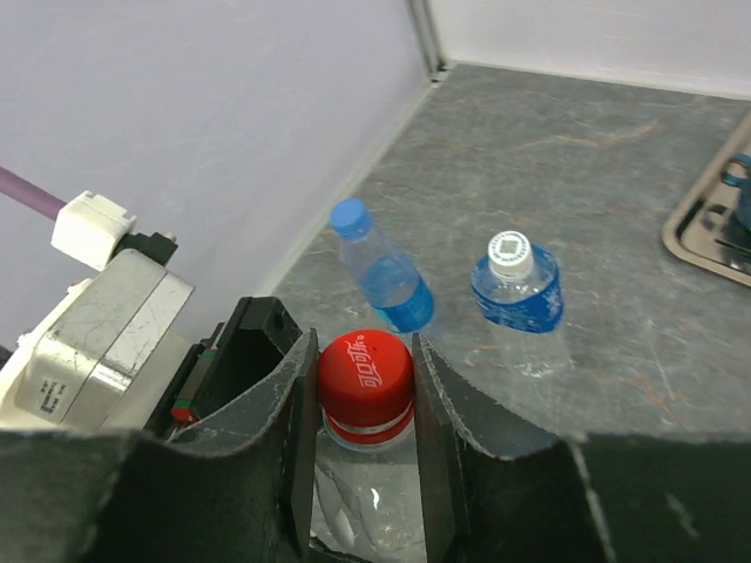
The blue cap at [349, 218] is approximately 3.1 cm in width.
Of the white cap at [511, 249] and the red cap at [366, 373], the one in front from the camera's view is the red cap.
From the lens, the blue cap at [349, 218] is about 38.1 cm away.
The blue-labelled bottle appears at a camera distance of 34.5 cm.
